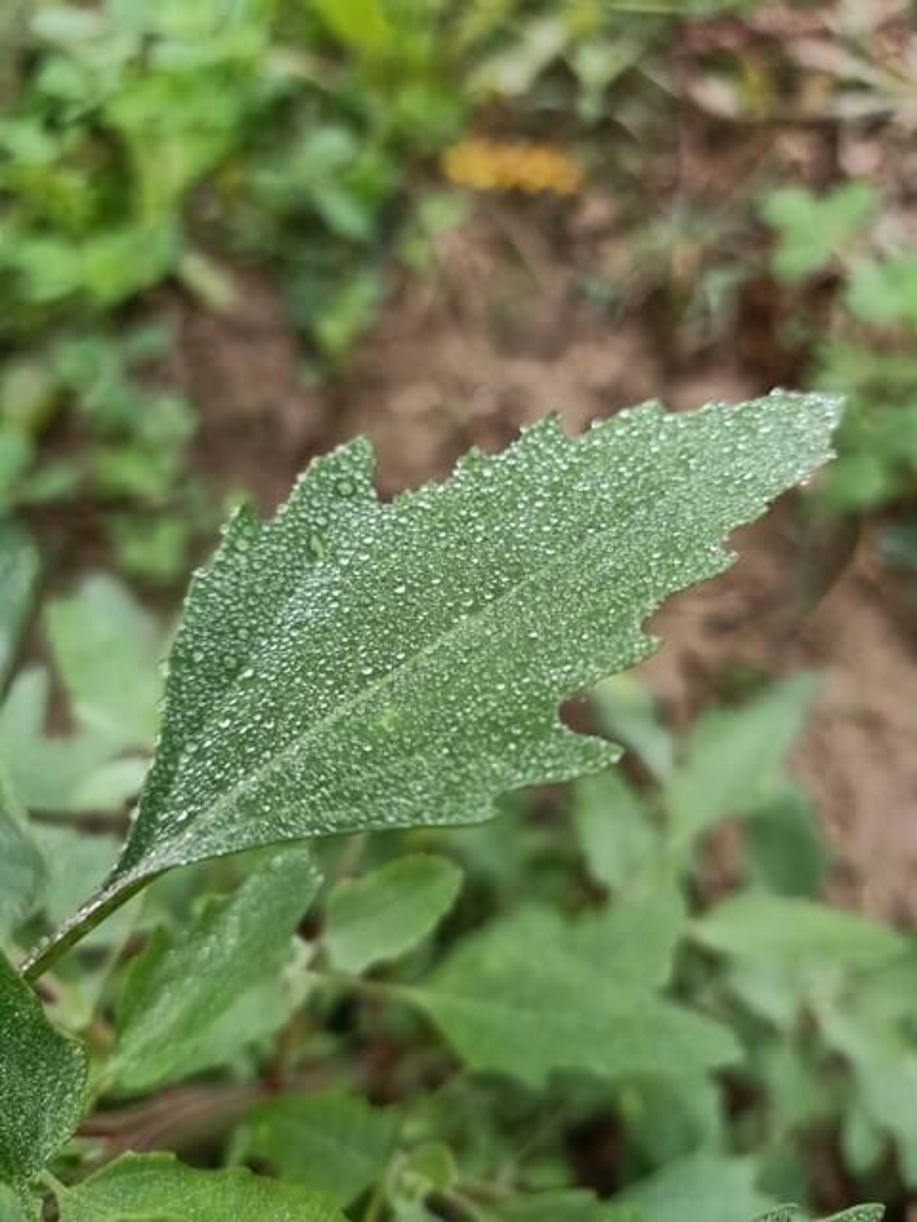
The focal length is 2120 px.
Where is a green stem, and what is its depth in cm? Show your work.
Pixel: (79, 927)
Edges: (23, 974), (155, 875)
Apparent span = √((155 - 23)² + (974 - 875)²) = 165 px
True span ≈ 1.3 cm
Distance = focal length · true span / apparent span = 2120 · 1.3 / 165 = 16.7 cm
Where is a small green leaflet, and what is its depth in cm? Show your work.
Pixel: (440, 627)
Edges: (33, 965), (824, 398)
Apparent span = √((824 - 33)² + (965 - 398)²) = 973 px
True span ≈ 7.7 cm
Distance = focal length · true span / apparent span = 2120 · 7.7 / 973 = 16.8 cm
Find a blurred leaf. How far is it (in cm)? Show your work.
Pixel: (558, 1011)
Edges: (405, 991), (734, 1056)
Apparent span = √((734 - 405)² + (1056 - 991)²) = 335 px
True span ≈ 3.7 cm
Distance = focal length · true span / apparent span = 2120 · 3.7 / 335 = 23.4 cm
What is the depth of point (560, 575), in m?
0.168
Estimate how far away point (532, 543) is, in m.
0.169
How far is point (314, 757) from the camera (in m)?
0.167
